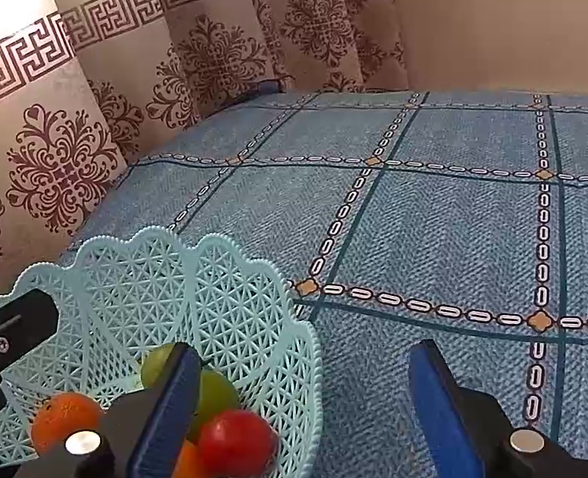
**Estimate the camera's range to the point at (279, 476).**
About 150 mm.

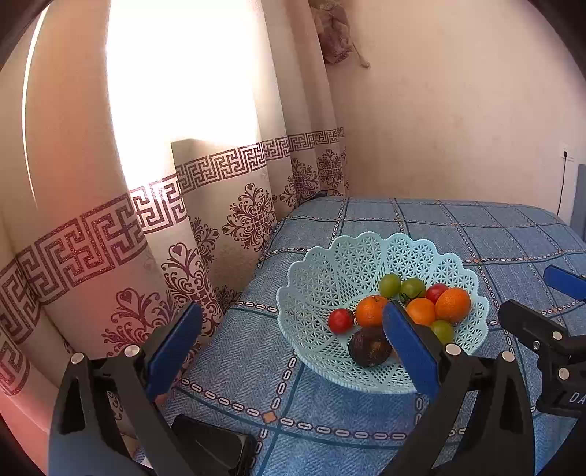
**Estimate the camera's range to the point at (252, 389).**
About 176 mm.

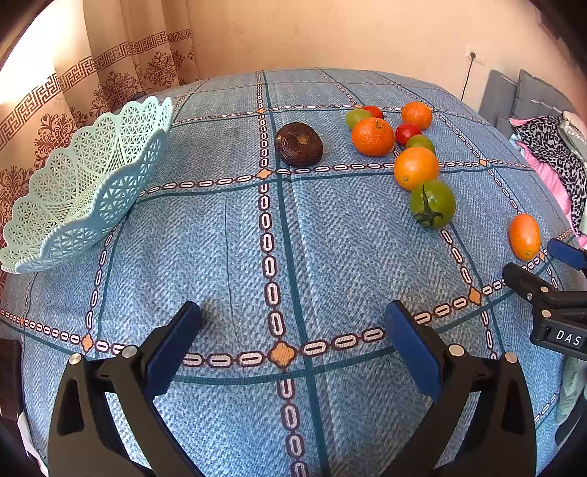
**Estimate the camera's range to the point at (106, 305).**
About 104 mm.

